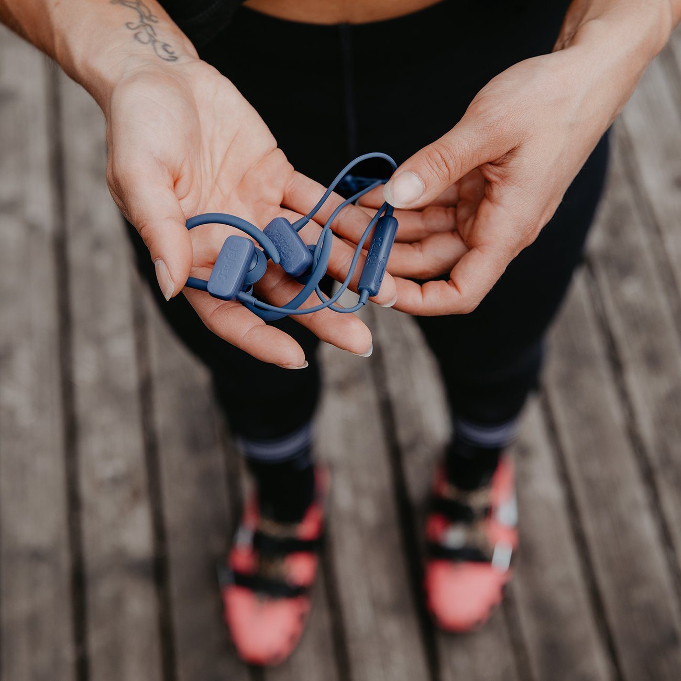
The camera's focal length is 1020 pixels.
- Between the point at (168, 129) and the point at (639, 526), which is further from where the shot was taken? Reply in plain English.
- The point at (639, 526) is further away.
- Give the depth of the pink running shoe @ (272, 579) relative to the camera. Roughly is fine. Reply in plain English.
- That's 101 centimetres.
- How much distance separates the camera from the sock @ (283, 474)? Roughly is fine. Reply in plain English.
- Roughly 96 centimetres.
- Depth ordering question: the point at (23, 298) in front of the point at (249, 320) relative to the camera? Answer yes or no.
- No.
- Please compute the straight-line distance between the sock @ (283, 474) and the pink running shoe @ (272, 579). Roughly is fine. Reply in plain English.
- roughly 12 centimetres
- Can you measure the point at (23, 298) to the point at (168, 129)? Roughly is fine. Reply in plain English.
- roughly 55 centimetres
